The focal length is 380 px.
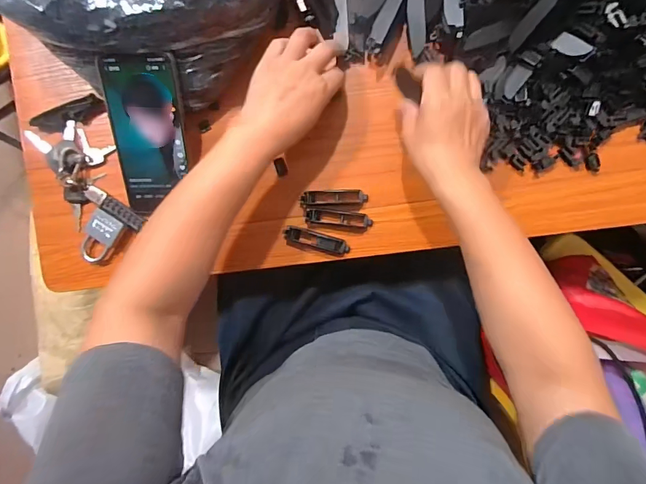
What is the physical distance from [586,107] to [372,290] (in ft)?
1.08

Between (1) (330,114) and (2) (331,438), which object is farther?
(1) (330,114)

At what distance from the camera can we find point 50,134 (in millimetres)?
452

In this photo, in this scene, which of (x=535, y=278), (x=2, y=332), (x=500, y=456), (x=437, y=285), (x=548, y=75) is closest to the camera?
(x=500, y=456)

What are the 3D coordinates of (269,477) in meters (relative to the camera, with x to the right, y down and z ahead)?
(-0.033, 0.145, 0.237)

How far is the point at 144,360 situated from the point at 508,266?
30.2 cm

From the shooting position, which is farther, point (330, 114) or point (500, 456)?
point (330, 114)

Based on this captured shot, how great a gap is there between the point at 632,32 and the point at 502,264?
266 mm

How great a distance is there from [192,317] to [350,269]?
0.66 m

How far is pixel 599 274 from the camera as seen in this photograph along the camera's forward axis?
68.0cm

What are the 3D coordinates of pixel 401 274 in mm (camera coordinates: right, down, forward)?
(111, 47, 548)

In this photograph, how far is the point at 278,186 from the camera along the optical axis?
44.9cm

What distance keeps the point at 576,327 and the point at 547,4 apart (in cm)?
30.3

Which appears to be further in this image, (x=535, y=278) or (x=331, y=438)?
(x=535, y=278)

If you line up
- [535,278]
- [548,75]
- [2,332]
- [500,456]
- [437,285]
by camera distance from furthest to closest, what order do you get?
[2,332], [437,285], [548,75], [535,278], [500,456]

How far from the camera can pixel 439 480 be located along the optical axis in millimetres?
240

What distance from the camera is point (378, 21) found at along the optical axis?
0.40 m

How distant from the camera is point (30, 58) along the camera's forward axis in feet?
1.40

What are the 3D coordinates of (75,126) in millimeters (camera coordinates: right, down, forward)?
(-291, -136, 447)

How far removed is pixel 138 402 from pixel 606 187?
0.51 m

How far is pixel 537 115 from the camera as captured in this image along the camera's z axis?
1.373 ft

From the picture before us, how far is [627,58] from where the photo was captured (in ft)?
1.27

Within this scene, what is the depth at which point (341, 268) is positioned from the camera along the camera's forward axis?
55.8cm
